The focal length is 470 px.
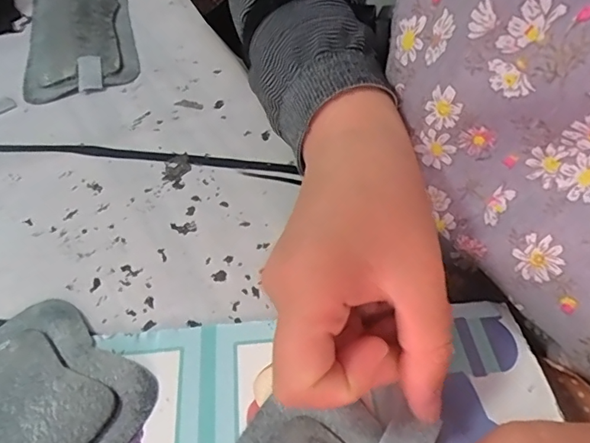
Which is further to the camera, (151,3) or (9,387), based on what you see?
(151,3)

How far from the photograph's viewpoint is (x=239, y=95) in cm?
37.6

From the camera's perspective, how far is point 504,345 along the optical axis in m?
0.231

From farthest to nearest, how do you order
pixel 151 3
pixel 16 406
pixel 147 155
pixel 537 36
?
pixel 151 3, pixel 147 155, pixel 16 406, pixel 537 36

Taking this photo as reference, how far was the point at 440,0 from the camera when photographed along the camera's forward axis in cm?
21.5

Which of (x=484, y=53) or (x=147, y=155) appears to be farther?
(x=147, y=155)

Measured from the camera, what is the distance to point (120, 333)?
238 millimetres

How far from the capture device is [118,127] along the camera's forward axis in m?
0.355

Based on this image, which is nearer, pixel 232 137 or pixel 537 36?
pixel 537 36

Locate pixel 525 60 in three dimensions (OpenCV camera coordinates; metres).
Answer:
(0.087, -0.061, 0.186)

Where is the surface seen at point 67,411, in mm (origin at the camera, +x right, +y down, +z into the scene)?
(-102, 85, 207)

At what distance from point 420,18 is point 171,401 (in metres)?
0.211

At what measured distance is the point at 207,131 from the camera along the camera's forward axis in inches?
13.98

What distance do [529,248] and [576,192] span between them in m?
0.031

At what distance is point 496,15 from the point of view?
0.186 metres

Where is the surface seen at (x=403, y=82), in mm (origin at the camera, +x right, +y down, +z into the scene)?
(54, -69, 239)

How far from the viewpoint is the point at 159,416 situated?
0.210 m

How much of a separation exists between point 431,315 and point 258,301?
0.095 m

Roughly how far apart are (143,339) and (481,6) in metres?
0.211

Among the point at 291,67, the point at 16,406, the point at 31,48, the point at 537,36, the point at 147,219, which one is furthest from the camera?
the point at 31,48

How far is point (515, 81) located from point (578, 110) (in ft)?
0.082

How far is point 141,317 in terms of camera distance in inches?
9.69

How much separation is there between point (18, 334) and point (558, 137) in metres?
0.267
